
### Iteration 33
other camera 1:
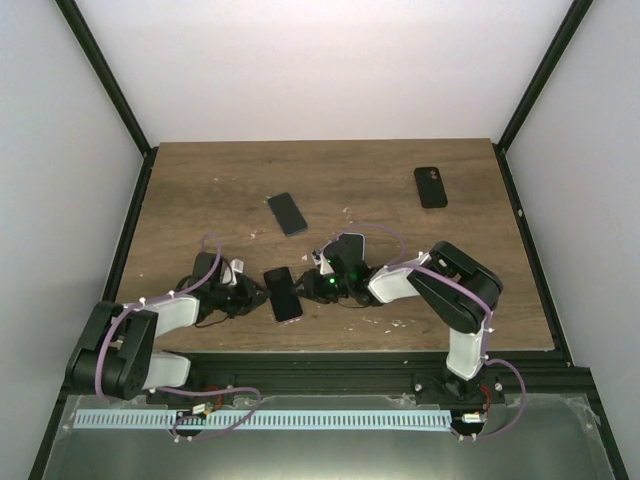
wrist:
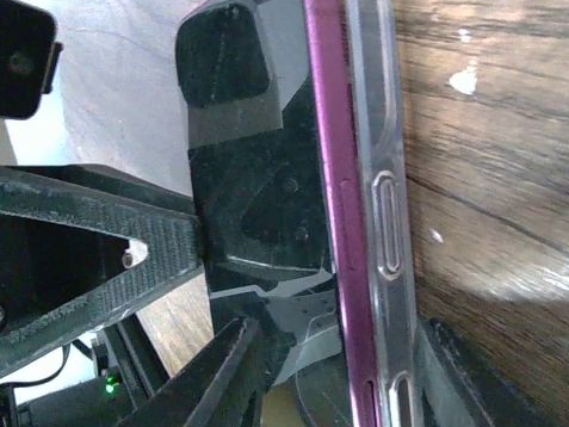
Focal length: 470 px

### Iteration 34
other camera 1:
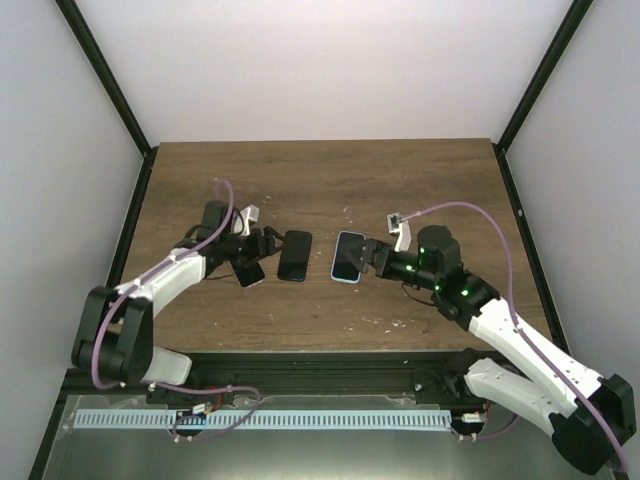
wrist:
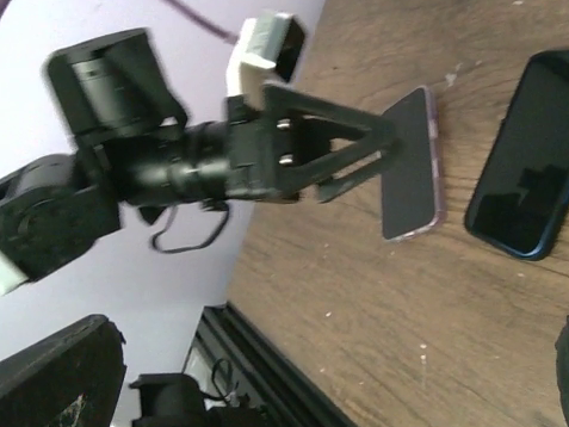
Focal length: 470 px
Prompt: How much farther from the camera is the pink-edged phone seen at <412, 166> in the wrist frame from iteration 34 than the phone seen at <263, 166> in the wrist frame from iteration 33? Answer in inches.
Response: 13.1 in

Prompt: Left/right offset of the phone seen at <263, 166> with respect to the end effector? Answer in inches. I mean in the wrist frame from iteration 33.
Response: 0.7 in to the left

